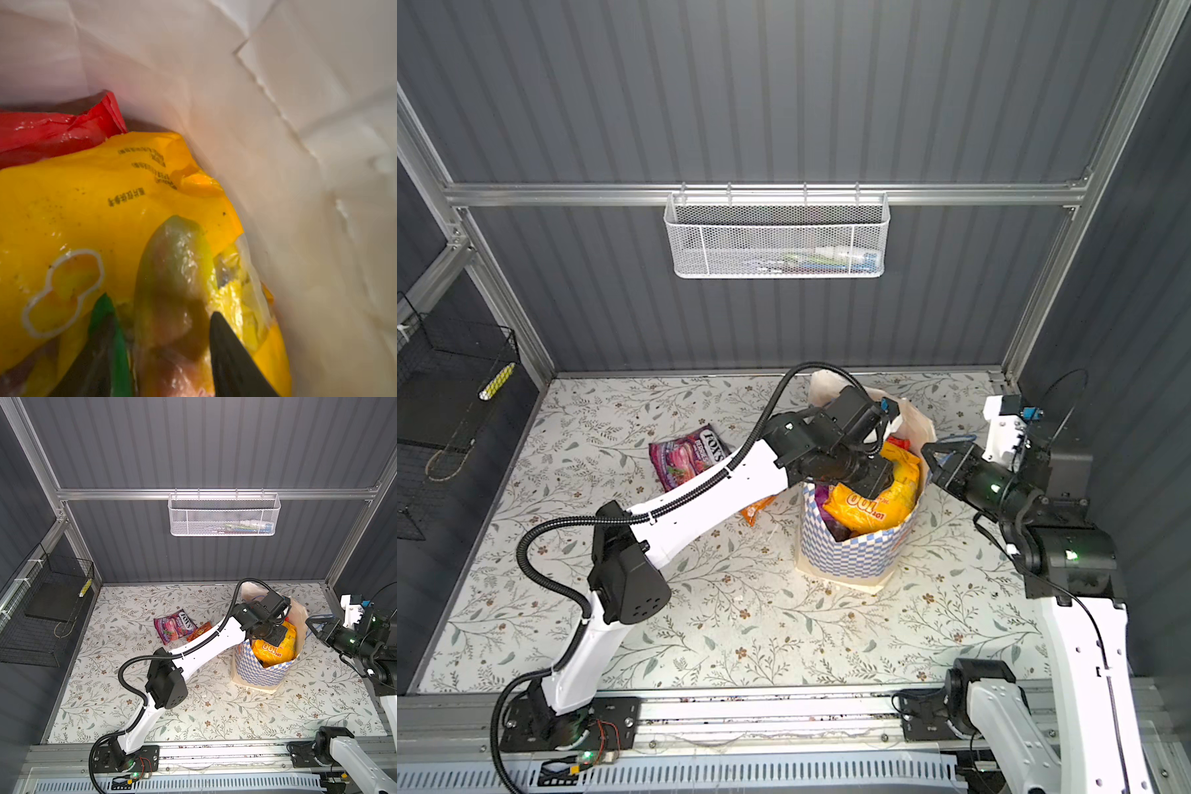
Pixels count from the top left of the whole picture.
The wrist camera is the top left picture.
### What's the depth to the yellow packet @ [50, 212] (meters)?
Around 0.076 meters.

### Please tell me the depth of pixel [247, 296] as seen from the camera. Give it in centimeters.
11.5 centimeters, roughly.

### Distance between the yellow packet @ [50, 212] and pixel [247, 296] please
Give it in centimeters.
Roughly 9.7 centimeters in a straight line.

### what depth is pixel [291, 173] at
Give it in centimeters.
Approximately 9.4 centimeters.

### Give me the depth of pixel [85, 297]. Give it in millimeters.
Approximately 79 millimeters.

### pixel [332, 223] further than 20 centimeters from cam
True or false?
false

